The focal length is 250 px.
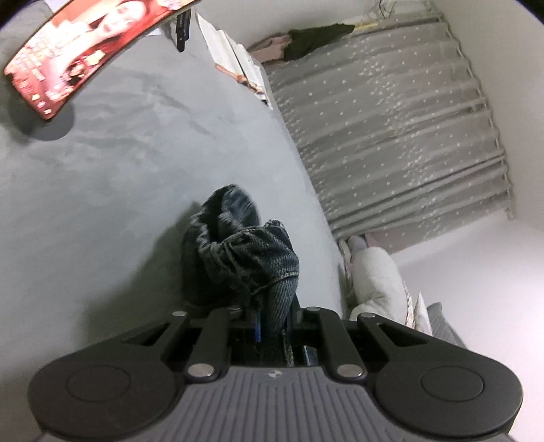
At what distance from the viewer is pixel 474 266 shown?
192.0 centimetres

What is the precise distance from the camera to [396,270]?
3.963 ft

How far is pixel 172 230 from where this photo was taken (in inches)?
10.53

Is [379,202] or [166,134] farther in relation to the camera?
[379,202]

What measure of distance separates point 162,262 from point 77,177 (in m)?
0.120

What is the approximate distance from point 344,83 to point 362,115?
1.191 feet

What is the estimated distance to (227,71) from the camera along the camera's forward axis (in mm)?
714

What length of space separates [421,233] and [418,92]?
4.936 feet

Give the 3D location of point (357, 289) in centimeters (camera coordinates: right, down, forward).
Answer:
(40.9, 25.5, 118.1)

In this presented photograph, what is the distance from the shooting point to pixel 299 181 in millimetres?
1152

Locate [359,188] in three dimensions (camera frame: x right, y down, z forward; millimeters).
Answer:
(844, -485, 2379)

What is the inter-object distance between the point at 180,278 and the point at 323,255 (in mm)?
868

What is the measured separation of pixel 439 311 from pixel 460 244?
1.253 meters

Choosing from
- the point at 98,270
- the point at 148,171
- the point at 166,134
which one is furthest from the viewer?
the point at 166,134

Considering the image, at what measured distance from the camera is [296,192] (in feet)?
3.251

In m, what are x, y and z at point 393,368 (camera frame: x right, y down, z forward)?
(0.033, 0.036, 0.057)

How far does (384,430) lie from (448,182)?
2.816m

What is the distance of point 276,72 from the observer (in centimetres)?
213.2

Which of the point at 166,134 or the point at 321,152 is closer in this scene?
the point at 166,134

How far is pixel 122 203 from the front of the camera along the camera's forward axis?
0.689ft

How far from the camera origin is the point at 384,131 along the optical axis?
2140 mm

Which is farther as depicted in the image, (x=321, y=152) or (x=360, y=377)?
(x=321, y=152)

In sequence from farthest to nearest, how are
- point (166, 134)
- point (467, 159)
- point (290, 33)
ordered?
point (467, 159) > point (290, 33) > point (166, 134)
